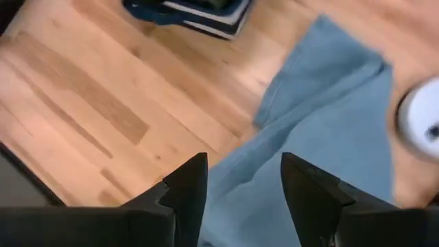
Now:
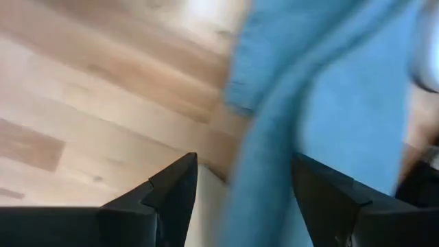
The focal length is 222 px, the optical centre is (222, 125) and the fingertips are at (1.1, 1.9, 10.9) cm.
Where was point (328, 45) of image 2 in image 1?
[323, 96]
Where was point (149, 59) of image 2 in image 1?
[215, 89]
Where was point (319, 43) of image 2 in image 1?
[320, 94]
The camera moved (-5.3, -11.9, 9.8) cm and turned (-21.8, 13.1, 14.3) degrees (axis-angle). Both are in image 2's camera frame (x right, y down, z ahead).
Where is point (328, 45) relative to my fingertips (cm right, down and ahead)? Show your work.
Match in image 1: (323, 96)
Lens distortion: small
Without the rotation = (323, 96) rotated by (21.8, -13.1, -14.3) degrees = (255, -14)
Shift in x = 255 - 328 = -73 px
Pixels from centre = 255 - 222 = 33 px
Depth = (focal length * move right - pixels from centre * move ahead) / shift = (222 * (-5.3) - 33 * 9.8) / (-73) = (-1176.6 - 323.4) / (-73) = -1500 / (-73) = 20.5 cm
Right of the camera = (x - centre x) * depth / focal length = (328 - 222) * 20.5 / 222 = 9.8 cm
Down from the camera = (y - centre y) * depth / focal length = (45 - 125) * 20.5 / 222 = -7.4 cm
From the fingertips = (right, down, depth) - fingertips = (9.8, -7.4, 20.5) - (1.1, 1.9, 10.9) = (8.7, -9.3, 9.6) cm
Between the fingers? no
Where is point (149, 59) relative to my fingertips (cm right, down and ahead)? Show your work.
Match in image 1: (215, 89)
Lens distortion: small
Without the rotation = (215, 89) rotated by (21.8, -13.1, -14.3) degrees = (135, -1)
Shift in y = -1 - 59 = -60 px
Pixels from centre = -1 - 125 = -126 px
Depth = (focal length * move down - pixels from centre * move ahead) / shift = (222 * (-11.9) - (-126) * 9.8) / (-60) = (-2641.8 - (-1234.8)) / (-60) = -1407 / (-60) = 23.4 cm
Right of the camera = (x - centre x) * depth / focal length = (149 - 222) * 23.4 / 222 = -7.7 cm
Down from the camera = (y - centre y) * depth / focal length = (59 - 125) * 23.4 / 222 = -7.0 cm
From the fingertips = (right, down, depth) - fingertips = (-7.7, -7.0, 23.4) - (1.1, 1.9, 10.9) = (-8.8, -8.9, 12.5) cm
Between the fingers? no
